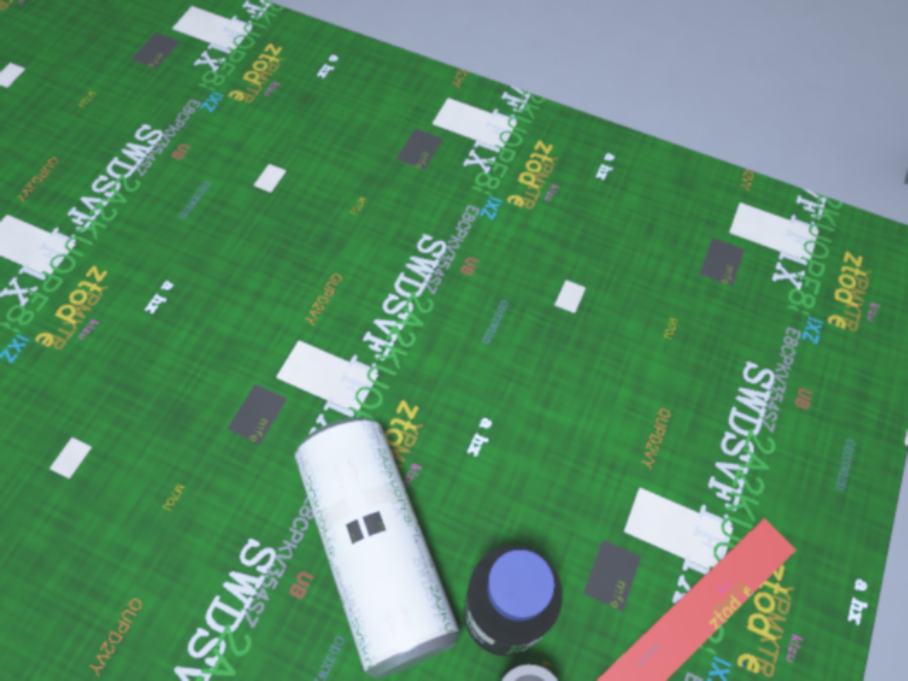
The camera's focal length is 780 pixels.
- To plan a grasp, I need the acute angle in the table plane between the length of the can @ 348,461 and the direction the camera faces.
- 25 deg
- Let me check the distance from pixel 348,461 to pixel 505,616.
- 4.8 inches
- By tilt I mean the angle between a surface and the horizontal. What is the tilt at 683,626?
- 0 deg
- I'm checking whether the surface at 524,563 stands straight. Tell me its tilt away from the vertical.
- 90 deg
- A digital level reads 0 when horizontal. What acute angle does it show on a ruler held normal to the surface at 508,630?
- 29 deg
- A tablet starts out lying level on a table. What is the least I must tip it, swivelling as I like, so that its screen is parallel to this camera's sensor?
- 27 deg
